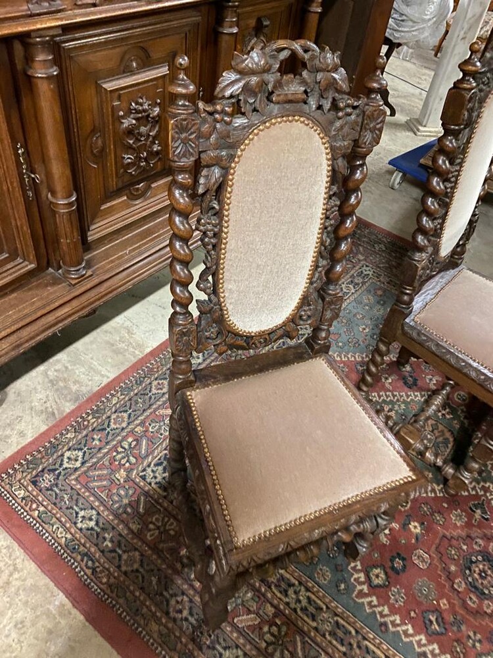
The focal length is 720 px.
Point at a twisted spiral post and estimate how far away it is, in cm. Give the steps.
Position in the image: (181, 226)
Edges: (173, 408), (183, 55)
Span in pixels = sqrt((183 - 173)^2 + (408 - 55)^2) = 353 px
Actual span ≈ 66.8 cm
Depth = focal length * actual span / span in pixels = 720 * 66.8 / 353 = 136.2 cm
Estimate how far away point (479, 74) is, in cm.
165.2
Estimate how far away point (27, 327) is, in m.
2.013
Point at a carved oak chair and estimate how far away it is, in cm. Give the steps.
Position in the image: (259, 296)
Edges: (271, 43), (271, 572)
Span in pixels = 572 - 43 = 529 px
Actual span ≈ 110.9 cm
Depth = focal length * actual span / span in pixels = 720 * 110.9 / 529 = 150.9 cm
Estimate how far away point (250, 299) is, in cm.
156.9
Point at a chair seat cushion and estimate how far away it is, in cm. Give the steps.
Position in the image: (292, 447)
Edges: (201, 443), (406, 457)
Span in pixels = sqrt((406 - 201)^2 + (457 - 443)^2) = 205 px
Actual span ≈ 44.8 cm
Depth = focal length * actual span / span in pixels = 720 * 44.8 / 205 = 157.3 cm
